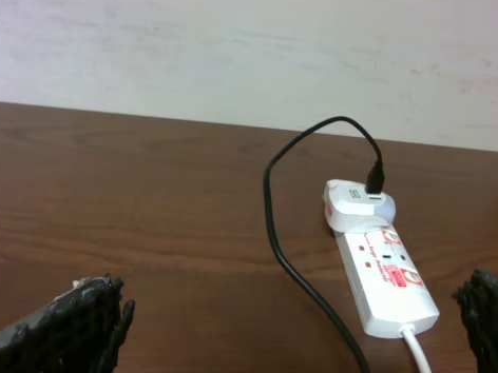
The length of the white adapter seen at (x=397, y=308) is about 15 cm.
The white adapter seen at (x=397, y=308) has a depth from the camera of 27 cm.
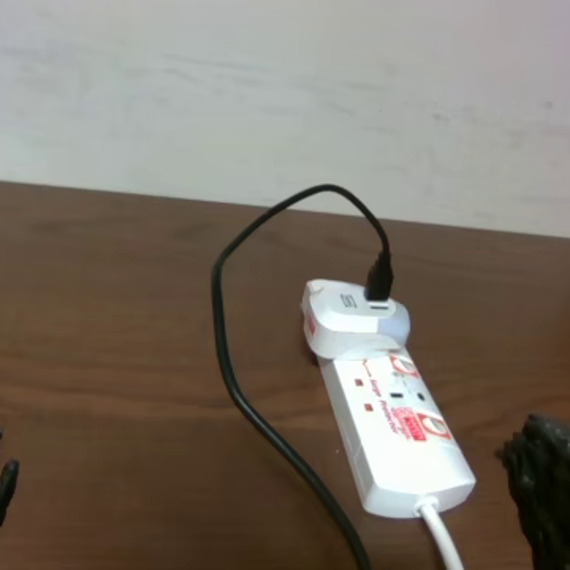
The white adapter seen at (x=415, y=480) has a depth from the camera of 27 cm.
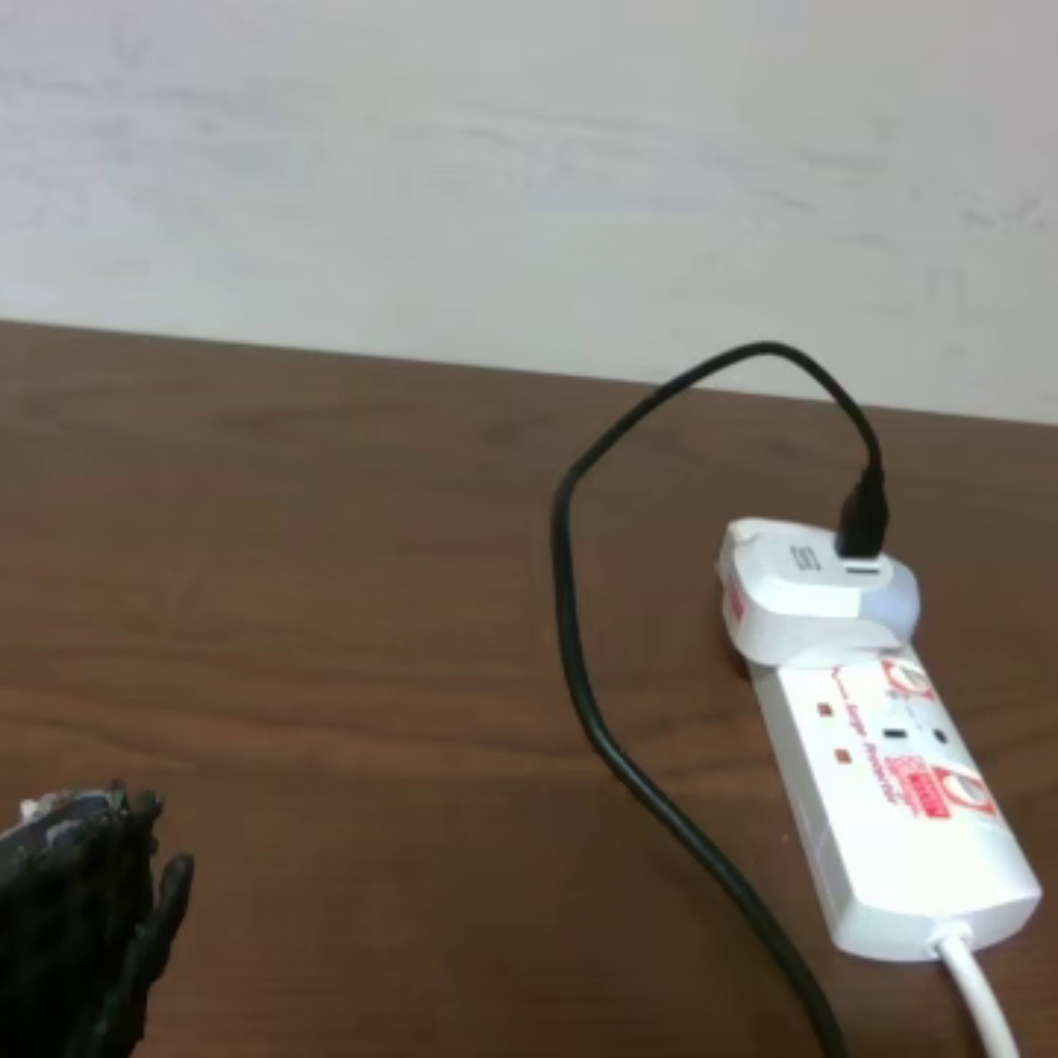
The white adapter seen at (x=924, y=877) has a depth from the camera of 27 cm.
